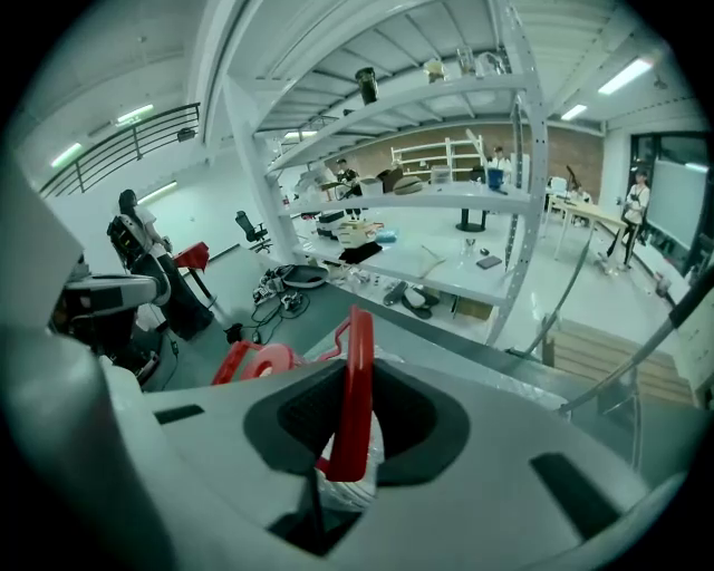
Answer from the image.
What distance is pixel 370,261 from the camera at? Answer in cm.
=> 112.5 centimeters
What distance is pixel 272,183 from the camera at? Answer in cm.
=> 146.0 centimeters
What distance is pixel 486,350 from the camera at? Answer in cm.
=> 72.0 centimeters
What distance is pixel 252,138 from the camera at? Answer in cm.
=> 116.5 centimeters
